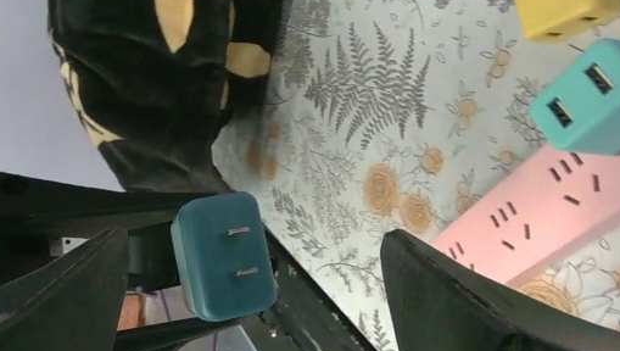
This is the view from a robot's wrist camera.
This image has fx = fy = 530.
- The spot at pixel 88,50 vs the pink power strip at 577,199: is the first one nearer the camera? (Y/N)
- N.
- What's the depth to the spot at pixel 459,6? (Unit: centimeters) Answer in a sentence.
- From where the picture was taken, the spot at pixel 459,6 is about 34.4 cm away.
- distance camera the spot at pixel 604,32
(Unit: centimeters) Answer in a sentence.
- From the viewpoint of this photo, the spot at pixel 604,32 is 26.9 cm away.
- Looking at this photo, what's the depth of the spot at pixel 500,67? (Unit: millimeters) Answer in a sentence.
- Looking through the camera, the spot at pixel 500,67 is about 319 mm away.
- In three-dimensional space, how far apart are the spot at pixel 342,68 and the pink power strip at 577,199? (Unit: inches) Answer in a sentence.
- Taking depth into account, the spot at pixel 342,68 and the pink power strip at 577,199 are 9.5 in apart.
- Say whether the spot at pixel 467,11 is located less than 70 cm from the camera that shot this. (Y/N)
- Y.
